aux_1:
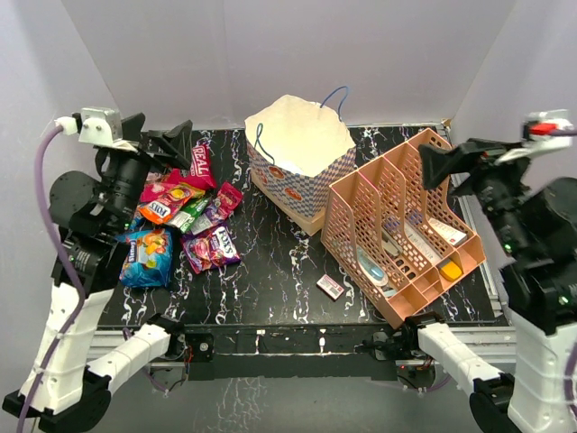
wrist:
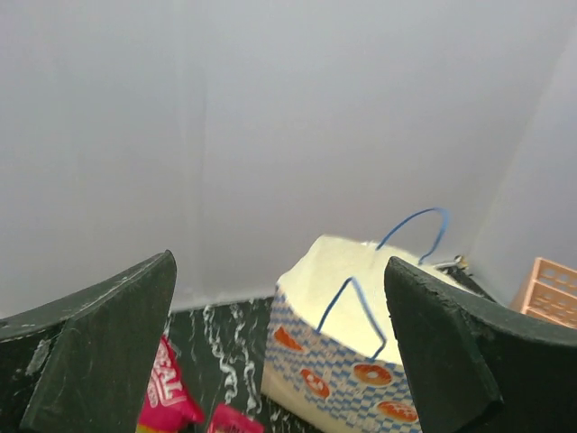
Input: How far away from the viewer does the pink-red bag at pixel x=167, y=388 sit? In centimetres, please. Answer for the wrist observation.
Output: About 57.3 cm
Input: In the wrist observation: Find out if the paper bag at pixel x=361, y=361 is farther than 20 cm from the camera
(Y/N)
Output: Y
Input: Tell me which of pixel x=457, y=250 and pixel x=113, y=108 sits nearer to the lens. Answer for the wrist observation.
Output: Pixel x=113, y=108
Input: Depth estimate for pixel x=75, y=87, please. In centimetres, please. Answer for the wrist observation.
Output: About 54.4 cm
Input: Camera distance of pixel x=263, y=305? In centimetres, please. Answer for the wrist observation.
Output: About 83.1 cm
